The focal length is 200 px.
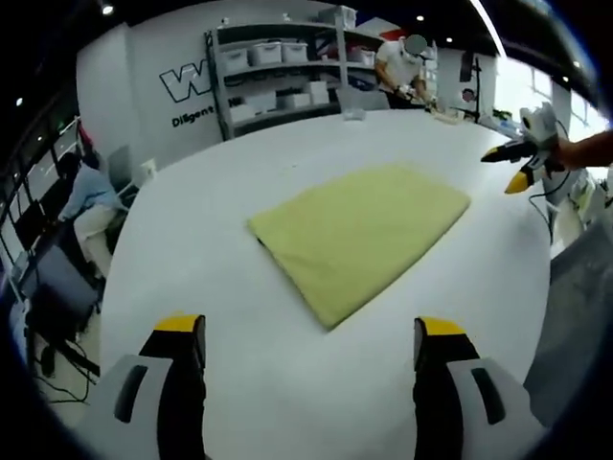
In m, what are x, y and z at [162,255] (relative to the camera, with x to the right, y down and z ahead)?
(-0.253, 0.044, 0.279)

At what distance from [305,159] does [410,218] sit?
0.330 m

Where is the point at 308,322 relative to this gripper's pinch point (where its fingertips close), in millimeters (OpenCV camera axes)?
(1, 41, 61)

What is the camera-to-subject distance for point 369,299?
0.196 meters

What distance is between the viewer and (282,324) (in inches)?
7.32

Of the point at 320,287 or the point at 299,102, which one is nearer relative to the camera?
the point at 320,287

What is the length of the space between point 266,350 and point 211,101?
8.667 feet

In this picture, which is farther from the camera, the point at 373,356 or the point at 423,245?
the point at 423,245

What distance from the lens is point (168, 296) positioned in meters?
0.215

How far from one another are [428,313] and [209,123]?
2.662m

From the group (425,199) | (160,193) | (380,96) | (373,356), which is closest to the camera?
(373,356)

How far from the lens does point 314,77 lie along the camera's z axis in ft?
7.816

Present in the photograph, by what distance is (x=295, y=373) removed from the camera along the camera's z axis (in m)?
0.146

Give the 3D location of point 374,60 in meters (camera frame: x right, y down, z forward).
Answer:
(0.956, -2.500, 2.129)

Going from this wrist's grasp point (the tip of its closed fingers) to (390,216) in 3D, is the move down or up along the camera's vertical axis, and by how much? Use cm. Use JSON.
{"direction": "up", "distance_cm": 7.1}

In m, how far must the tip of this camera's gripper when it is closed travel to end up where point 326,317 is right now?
0.073

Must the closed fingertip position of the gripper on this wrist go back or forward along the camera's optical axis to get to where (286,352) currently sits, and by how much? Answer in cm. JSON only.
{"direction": "forward", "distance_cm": 3.8}

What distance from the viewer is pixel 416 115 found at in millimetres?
1147

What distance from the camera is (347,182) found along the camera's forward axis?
385mm

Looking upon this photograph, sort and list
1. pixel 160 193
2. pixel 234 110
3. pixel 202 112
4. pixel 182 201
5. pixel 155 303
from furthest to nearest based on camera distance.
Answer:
pixel 202 112, pixel 234 110, pixel 160 193, pixel 182 201, pixel 155 303

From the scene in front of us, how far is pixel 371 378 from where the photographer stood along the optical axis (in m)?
0.135

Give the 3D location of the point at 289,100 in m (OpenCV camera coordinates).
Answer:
(-0.248, -1.541, 2.068)

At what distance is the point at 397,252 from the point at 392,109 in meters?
1.561

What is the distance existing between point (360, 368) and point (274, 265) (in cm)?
15.6

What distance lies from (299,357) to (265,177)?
38.7 cm

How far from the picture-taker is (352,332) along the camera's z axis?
0.173 meters

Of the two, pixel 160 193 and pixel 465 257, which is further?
pixel 160 193
